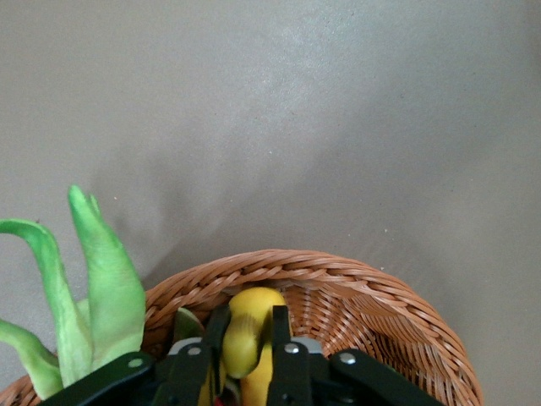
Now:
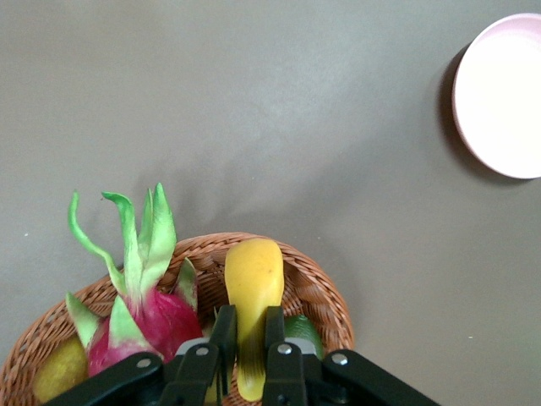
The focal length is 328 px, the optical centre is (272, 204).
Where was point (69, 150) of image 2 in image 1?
out of view
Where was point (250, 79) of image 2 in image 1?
out of view
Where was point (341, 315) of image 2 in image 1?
[455, 363]
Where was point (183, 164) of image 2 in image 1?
[157, 146]
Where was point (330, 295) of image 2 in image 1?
[433, 332]
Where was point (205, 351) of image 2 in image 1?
on the gripper
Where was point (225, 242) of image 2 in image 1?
[241, 271]
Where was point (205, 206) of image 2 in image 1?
[203, 208]
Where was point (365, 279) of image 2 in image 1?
[462, 281]
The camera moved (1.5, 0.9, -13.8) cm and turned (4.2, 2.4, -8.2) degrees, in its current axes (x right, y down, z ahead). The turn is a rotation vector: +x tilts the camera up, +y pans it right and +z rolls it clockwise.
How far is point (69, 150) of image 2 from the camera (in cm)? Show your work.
In image 1: out of view, so can't triangulate
Depth by eye ~ 34.2 cm
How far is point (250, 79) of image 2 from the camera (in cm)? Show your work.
In image 1: out of view, so can't triangulate
Depth by eye ~ 36.7 cm
